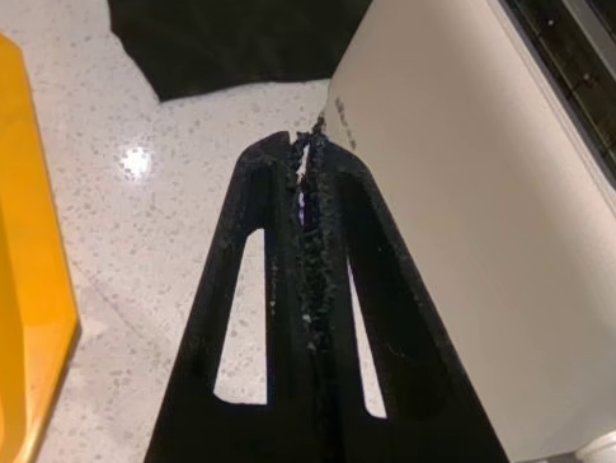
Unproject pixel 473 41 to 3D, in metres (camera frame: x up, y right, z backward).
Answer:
(0.078, 0.066, -0.342)

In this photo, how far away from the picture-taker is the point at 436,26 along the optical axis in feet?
1.183

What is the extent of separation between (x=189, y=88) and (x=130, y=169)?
73 millimetres

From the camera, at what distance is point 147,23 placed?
0.505 m

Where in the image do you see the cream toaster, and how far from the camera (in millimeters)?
[583,178], 309 millimeters

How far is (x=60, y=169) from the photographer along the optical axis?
0.431m

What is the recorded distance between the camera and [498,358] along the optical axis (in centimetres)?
35.4

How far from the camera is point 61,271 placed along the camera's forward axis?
0.369 m

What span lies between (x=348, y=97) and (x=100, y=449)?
217mm

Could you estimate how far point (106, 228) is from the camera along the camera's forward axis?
1.383ft

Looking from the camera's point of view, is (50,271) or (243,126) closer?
(50,271)

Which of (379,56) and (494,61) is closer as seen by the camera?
(494,61)

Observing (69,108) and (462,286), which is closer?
(462,286)

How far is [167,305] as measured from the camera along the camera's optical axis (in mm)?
410

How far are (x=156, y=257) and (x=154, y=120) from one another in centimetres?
9.2

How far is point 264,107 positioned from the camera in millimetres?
499

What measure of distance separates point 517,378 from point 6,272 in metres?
0.228

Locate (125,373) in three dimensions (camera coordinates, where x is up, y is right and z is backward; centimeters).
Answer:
(-6.8, -8.9, -38.6)
